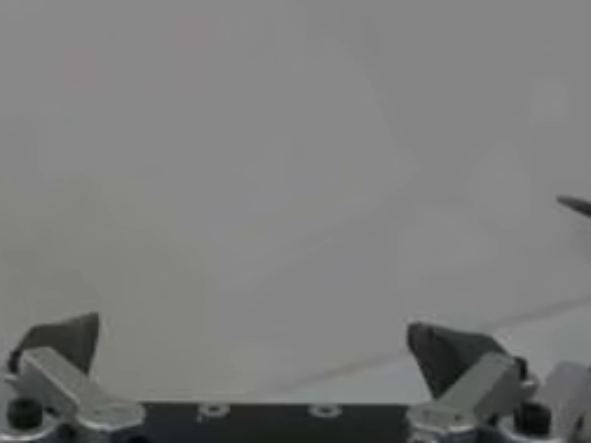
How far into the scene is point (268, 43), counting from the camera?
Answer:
Depth: 652 millimetres.
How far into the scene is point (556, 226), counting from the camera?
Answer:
Depth: 718 millimetres.
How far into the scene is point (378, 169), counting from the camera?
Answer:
Depth: 691 millimetres.
